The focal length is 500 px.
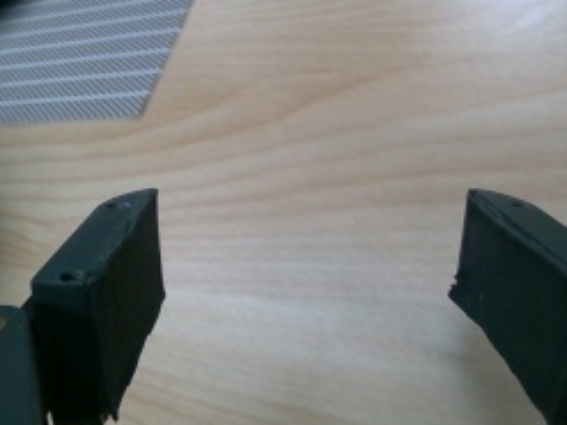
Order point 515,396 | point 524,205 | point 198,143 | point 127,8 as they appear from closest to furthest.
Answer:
point 524,205, point 515,396, point 198,143, point 127,8

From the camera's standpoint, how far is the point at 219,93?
0.192 meters

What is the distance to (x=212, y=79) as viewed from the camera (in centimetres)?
19.7

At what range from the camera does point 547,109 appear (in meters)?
0.145

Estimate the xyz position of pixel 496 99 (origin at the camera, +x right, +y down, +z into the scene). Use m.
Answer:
(0.065, -0.034, 0.152)

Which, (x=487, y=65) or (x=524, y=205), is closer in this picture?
(x=524, y=205)

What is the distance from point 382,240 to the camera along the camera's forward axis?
0.140 m

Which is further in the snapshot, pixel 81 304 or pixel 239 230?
pixel 239 230

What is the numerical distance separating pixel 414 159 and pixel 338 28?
6.9cm

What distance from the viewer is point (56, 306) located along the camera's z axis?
2.70 inches

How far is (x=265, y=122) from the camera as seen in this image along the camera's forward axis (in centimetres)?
17.6

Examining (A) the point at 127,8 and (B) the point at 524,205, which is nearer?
(B) the point at 524,205

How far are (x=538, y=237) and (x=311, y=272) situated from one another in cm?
7.3

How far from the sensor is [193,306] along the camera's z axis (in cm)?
14.8

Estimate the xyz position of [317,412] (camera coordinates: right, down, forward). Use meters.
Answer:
(0.008, 0.048, 0.123)

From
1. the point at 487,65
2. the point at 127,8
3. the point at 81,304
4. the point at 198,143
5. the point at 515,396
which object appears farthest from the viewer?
the point at 127,8

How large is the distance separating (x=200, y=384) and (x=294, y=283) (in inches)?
1.47

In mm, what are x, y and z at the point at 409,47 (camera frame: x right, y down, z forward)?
(44, -58, 173)

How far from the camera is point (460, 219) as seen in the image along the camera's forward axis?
13.7 cm

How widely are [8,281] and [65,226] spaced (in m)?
0.027

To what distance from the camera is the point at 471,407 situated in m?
0.114

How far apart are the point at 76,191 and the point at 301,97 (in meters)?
0.093
